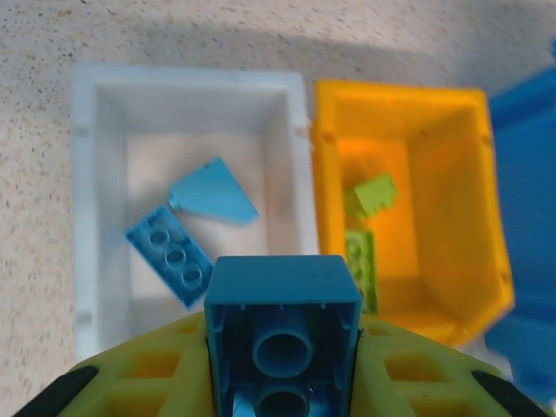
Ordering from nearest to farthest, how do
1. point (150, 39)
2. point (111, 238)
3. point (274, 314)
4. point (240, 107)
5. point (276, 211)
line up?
point (274, 314), point (111, 238), point (240, 107), point (276, 211), point (150, 39)

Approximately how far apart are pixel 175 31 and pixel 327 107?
0.484 feet

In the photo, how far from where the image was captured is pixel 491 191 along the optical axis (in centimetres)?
21.7

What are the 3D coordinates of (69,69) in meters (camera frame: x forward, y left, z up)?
(0.237, 0.147, 0.098)

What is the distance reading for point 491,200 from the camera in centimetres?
21.7

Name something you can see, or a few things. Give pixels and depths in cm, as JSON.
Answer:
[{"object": "blue bin", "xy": [526, 190], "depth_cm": 23.4}, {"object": "studded brick", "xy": [169, 257], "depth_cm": 21.5}, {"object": "smooth wedge", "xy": [213, 193], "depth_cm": 21.7}, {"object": "blue brick", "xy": [282, 295], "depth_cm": 6.9}, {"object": "yellow bin", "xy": [451, 217], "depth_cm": 24.6}, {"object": "white bin", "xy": [87, 217], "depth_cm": 15.9}]

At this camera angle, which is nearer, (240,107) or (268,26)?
(240,107)

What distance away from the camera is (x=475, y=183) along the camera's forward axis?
225mm

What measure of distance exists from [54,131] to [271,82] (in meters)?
0.157

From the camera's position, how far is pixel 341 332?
0.072 m

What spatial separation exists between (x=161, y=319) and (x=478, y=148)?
0.242 metres

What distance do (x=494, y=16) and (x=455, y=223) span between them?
0.795 feet

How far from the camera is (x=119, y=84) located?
0.559ft

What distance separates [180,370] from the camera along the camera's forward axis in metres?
0.062

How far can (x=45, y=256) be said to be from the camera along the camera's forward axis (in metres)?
0.220

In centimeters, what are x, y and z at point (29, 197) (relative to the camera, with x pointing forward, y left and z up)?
(22.2, 16.5, 0.7)

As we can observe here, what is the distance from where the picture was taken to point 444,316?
0.822ft

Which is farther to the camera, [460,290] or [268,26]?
[268,26]
